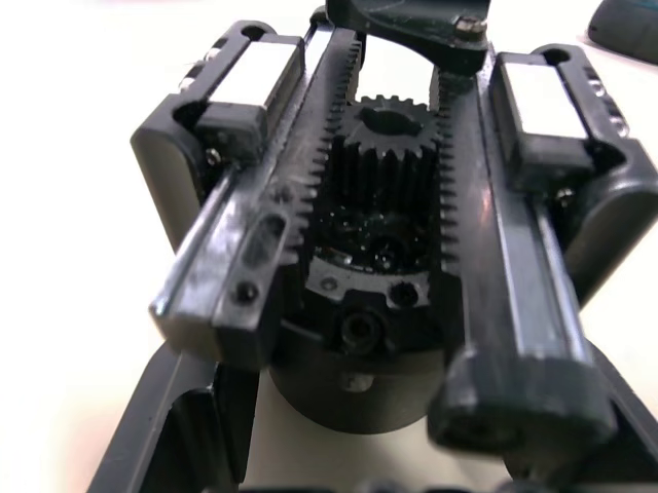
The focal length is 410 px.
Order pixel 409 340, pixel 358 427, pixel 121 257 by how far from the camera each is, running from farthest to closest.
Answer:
pixel 121 257 > pixel 358 427 > pixel 409 340

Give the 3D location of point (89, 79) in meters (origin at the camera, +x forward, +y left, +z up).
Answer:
(0.191, 0.111, 0.077)

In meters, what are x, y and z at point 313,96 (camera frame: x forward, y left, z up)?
(0.068, 0.002, 0.024)

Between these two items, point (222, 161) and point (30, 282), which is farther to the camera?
point (30, 282)

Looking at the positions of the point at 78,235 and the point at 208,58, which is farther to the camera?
the point at 78,235

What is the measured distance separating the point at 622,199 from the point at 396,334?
0.035 meters

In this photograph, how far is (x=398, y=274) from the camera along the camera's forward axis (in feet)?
0.223

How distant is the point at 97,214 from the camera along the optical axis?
0.127 metres

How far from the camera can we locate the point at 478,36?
2.53 inches

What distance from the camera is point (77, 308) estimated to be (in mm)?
103

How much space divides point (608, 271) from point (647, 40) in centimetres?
29.2

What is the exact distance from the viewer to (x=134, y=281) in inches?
4.33

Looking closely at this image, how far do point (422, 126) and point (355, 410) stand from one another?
0.184 feet

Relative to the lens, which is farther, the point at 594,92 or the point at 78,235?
the point at 78,235

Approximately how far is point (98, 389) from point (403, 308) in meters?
0.070

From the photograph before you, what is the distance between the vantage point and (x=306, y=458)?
82 mm

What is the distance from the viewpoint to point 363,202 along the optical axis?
7.6 centimetres

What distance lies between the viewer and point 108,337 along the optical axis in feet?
0.320

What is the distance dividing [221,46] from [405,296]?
0.053 m

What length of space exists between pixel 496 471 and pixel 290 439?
0.145 feet

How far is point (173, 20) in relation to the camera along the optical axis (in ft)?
0.831

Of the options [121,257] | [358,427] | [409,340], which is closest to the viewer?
[409,340]

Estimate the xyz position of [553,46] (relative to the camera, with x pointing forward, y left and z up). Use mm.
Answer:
(69, -39, 34)
